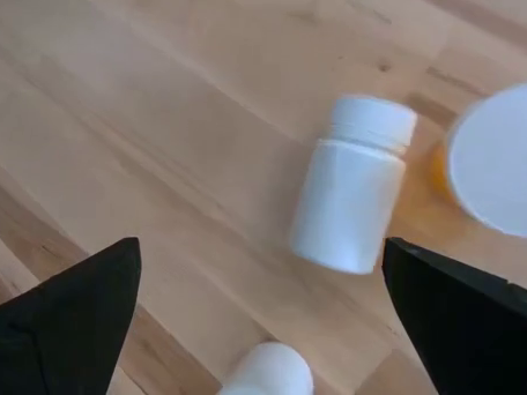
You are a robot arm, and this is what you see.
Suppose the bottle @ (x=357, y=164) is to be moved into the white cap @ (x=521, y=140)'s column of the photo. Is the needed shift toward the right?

yes

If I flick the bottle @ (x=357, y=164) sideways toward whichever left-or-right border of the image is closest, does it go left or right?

right

